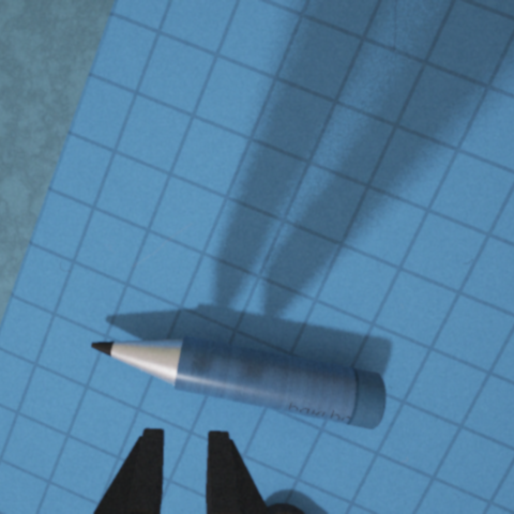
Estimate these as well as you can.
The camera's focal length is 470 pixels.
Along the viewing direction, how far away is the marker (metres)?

0.150 m

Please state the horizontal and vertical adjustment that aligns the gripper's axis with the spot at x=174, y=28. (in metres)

Left by 0.005 m, then up by 0.126 m

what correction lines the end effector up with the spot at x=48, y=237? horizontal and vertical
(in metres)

Left by 0.051 m, then up by 0.055 m

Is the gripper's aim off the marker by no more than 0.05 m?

Yes

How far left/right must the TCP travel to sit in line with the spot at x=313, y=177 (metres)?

Right by 0.043 m

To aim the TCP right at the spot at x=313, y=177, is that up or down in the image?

Up

